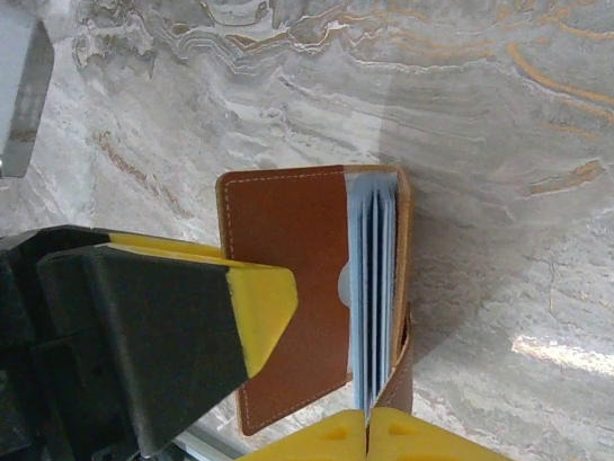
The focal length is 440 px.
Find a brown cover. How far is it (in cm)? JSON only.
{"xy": [284, 218], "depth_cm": 16.5}
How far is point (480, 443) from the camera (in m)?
0.199
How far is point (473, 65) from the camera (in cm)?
15.9
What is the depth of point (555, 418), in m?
0.175
